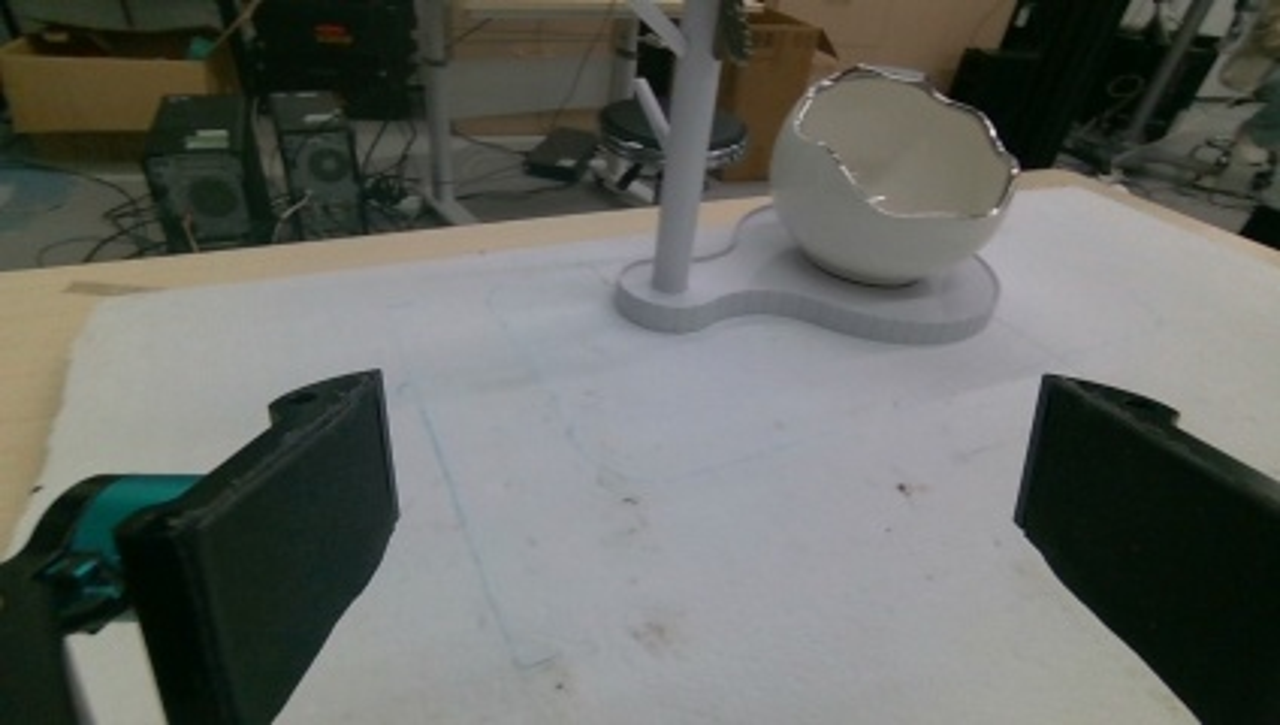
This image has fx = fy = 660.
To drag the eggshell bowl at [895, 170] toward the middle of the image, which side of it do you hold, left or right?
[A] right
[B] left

B

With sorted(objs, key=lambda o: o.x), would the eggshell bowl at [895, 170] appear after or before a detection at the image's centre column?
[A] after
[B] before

A

